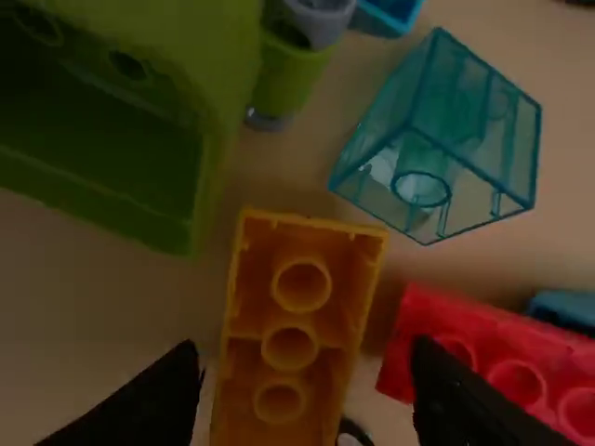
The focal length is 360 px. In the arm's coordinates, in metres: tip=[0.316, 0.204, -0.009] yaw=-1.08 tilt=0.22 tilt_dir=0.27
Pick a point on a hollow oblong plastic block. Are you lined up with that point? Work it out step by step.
Hollow oblong plastic block: pixel (289, 347)
Going straight down, the gripper lands at: (307, 358)
Offset right in the picture ≈ -0.004 m
Offset up in the picture ≈ 0.009 m
Picture right, in the arm's axes = (cos(yaw), sin(yaw)) = (cos(-1.08), sin(-1.08)) = (0.471, -0.882)
Picture up, in the arm's axes = (-sin(yaw), cos(yaw)) = (0.882, 0.471)
Move = offset right × picture right + offset up × picture up = -0.004 × (0.471, -0.882) + 0.009 × (0.882, 0.471) = (0.006, 0.008) m
Target = tip + move = (0.316, 0.204) + (0.006, 0.008) = (0.322, 0.212) m
Length of the move = √(0.006² + 0.008²) = 0.010 m
Lined up (within 0.02 m)? 0.010 < 0.02, so yes
